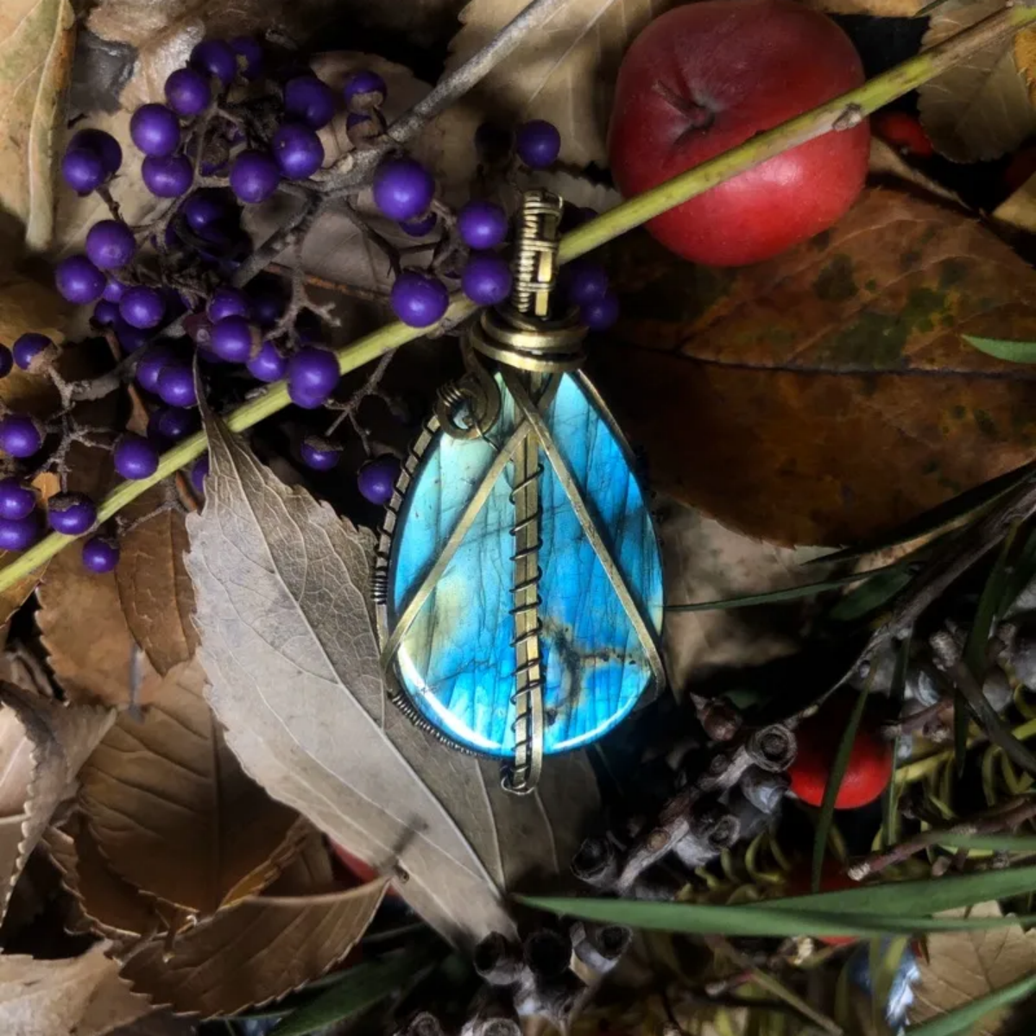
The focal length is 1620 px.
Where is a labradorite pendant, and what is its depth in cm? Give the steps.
Pixel: (520, 548)
Opposite edges: (516, 788), (528, 196)
Span in the image = sqrt((528 - 516)^2 + (788 - 196)^2) = 592 px
Real span ≈ 4.7 cm
Depth = focal length * real span / span in the image = 1620 * 4.7 / 592 = 12.9 cm
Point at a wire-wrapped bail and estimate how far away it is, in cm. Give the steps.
Pixel: (533, 300)
Opposite edges: (528, 369), (540, 190)
Span in the image = sqrt((540 - 528)^2 + (369 - 190)^2) = 179 px
Real span ≈ 1.3 cm
Depth = focal length * real span / span in the image = 1620 * 1.3 / 179 = 11.8 cm
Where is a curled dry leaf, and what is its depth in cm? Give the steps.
Pixel: (345, 709)
Opposite edges: (208, 423), (511, 924)
Span in the image = sqrt((511 - 208)^2 + (924 - 423)^2) = 585 px
Real span ≈ 4.9 cm
Depth = focal length * real span / span in the image = 1620 * 4.9 / 585 = 13.6 cm
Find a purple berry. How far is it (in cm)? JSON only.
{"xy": [403, 188], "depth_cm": 11.6}
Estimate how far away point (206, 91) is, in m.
0.12
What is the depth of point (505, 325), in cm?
12.1
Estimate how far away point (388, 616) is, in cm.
12.7
